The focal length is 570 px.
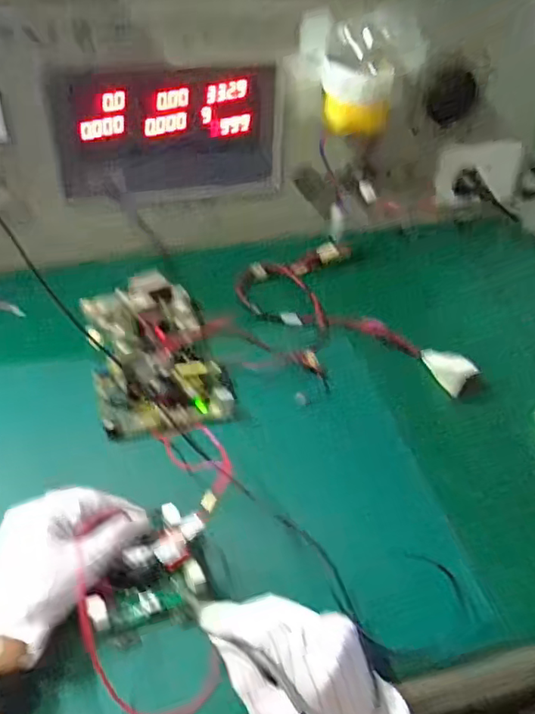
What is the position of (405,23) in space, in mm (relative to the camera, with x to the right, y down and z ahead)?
(149, -363, 669)

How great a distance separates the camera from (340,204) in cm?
76.5

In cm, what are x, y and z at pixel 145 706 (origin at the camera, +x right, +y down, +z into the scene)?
(-8.6, 24.7, 38.4)

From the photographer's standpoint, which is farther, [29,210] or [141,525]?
[29,210]

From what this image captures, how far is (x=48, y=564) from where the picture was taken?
370 millimetres

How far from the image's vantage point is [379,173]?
76.9cm

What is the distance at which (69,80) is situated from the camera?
610mm

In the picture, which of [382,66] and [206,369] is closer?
[206,369]

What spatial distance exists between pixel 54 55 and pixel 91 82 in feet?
0.137

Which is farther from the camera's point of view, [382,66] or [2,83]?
[382,66]

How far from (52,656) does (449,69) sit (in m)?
0.765

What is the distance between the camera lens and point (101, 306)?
62.6 cm

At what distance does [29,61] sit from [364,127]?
1.205ft

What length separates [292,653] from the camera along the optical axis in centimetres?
34.4

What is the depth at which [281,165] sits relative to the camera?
721 mm

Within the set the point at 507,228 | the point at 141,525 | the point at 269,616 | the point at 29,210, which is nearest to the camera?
the point at 269,616

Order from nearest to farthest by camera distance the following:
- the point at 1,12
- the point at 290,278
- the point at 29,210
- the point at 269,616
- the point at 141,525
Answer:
the point at 269,616
the point at 141,525
the point at 1,12
the point at 29,210
the point at 290,278

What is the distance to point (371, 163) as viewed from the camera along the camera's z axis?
762 millimetres

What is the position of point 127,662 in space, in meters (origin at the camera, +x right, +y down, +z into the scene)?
(-0.102, 0.223, 0.398)

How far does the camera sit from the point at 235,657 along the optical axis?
35.9cm

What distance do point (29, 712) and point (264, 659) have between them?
6.59 inches

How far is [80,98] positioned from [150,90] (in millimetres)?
75

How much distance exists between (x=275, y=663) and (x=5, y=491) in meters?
0.330
